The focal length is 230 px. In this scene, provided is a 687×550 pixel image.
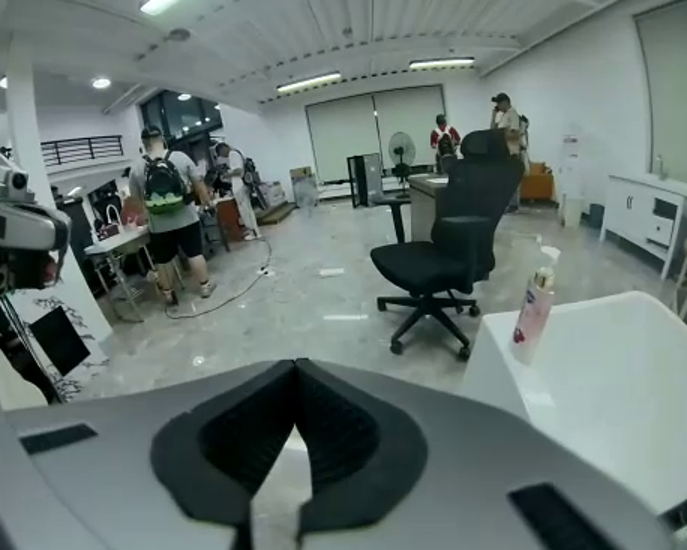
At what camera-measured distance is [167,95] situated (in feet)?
14.564

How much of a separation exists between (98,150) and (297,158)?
6.666 m

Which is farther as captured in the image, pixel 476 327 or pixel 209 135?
pixel 209 135

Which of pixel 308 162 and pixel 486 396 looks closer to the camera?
pixel 486 396

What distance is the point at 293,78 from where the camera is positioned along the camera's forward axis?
3.369m

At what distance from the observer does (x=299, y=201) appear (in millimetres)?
5417

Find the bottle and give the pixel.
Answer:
[537,306]

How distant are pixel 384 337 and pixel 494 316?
0.818 meters

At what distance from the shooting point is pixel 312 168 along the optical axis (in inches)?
209.49

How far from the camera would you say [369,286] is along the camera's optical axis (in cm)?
187.6

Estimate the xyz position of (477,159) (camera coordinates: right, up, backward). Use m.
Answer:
(0.803, 0.638, -1.173)

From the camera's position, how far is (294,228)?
12.160 feet

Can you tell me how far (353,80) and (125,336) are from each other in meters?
6.294

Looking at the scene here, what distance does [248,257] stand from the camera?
2751 mm

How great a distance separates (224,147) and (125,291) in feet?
8.188

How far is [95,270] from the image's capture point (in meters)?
1.366

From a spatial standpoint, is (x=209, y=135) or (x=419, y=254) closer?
(x=419, y=254)

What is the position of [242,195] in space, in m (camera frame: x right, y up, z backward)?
(-1.493, 1.198, -3.031)
